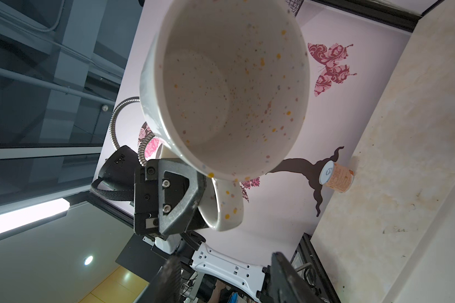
<question>Based on the wrist camera, what up or down move of the end effector aligns it with the beige tray at [443, 292]? [centimetres]</question>
<answer>Offset is 15.8 centimetres down.</answer>
<question>Along the tool's pointing axis, how far past the tip is the beige tray at [443, 292]? [centimetres]</question>
<answer>Around 7.1 centimetres to go.</answer>
<question>Estimate how far the beige tray at [443, 292] sits to the left or right of the gripper tips. [centimetres]</question>
<answer>My estimate is 27.4 centimetres right.</answer>
